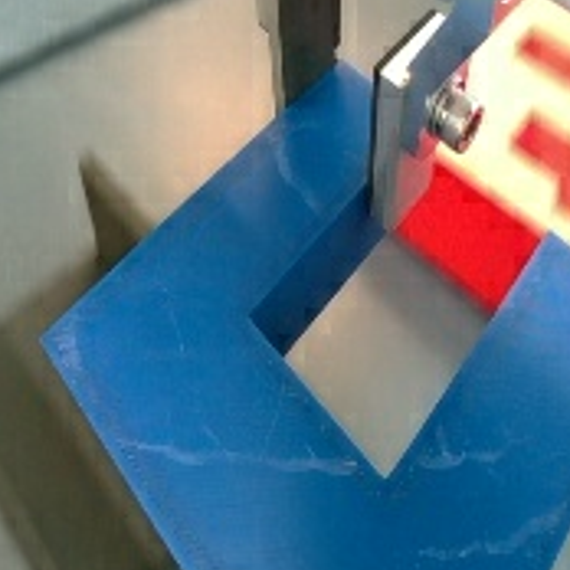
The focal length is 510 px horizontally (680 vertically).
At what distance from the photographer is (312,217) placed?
5.23 inches

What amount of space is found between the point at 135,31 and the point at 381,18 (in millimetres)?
194

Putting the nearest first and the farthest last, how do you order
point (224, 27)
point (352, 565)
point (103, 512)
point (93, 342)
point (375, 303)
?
1. point (352, 565)
2. point (93, 342)
3. point (103, 512)
4. point (375, 303)
5. point (224, 27)

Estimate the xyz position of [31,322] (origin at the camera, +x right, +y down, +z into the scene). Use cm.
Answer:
(-11.6, 1.3, 24.3)

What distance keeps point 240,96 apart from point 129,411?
26.2 cm

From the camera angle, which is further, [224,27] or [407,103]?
[224,27]

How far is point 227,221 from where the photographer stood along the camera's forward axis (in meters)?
0.135

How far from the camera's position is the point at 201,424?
0.112 m

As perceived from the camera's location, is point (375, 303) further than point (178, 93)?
No

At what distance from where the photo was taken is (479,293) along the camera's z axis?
262mm

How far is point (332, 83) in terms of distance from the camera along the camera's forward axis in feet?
0.505

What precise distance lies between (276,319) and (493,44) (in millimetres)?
246

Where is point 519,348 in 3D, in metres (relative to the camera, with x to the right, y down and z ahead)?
(0.054, 0.011, 0.113)

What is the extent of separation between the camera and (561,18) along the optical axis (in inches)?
12.63

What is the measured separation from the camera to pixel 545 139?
0.260 metres

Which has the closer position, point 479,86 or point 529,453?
point 529,453

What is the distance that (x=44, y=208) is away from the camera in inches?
11.39

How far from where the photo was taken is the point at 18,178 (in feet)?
0.982

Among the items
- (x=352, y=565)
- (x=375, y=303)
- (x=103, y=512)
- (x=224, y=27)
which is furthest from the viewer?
(x=224, y=27)

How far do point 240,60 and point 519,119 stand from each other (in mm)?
198

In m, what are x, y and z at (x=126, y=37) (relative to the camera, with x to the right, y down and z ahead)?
(-0.116, -0.136, 0.376)

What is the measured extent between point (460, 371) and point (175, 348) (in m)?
0.065

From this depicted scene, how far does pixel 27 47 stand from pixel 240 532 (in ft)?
1.095
